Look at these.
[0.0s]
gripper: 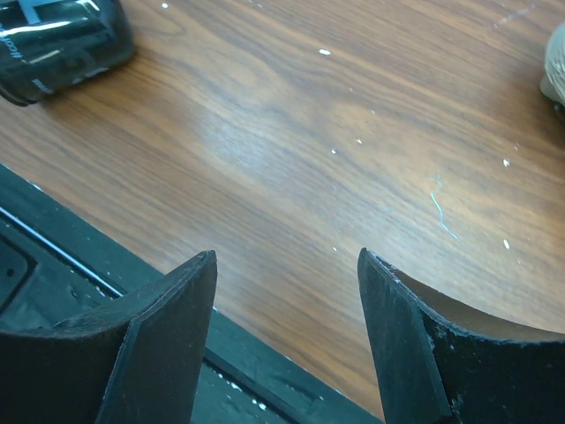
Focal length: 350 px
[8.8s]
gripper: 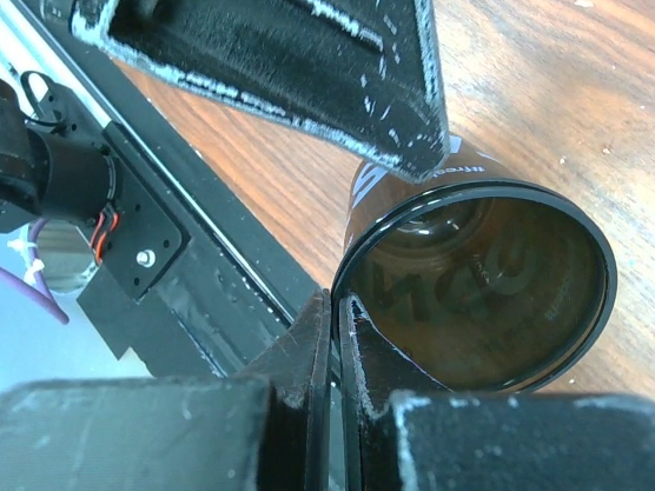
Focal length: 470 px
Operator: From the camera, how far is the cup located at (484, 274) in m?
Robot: 0.181
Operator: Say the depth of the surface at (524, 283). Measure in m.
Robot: 0.170
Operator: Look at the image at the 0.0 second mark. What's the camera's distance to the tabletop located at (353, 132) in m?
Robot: 0.283
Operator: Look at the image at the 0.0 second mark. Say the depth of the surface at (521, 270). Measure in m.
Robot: 0.261
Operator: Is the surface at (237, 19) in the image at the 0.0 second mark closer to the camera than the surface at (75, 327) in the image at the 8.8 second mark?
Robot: yep
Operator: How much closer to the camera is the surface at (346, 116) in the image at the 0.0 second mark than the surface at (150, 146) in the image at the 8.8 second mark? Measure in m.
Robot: 0.090
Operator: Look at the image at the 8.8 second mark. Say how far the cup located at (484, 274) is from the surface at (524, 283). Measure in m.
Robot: 0.016
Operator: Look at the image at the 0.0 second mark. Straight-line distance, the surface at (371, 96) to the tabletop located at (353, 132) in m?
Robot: 0.035
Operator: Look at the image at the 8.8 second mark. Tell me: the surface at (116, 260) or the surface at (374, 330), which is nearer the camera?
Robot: surface at (374, 330)
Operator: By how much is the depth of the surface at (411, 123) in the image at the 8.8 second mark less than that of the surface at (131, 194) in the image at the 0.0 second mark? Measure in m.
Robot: 0.179
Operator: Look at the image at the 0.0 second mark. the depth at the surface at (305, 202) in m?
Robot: 0.277
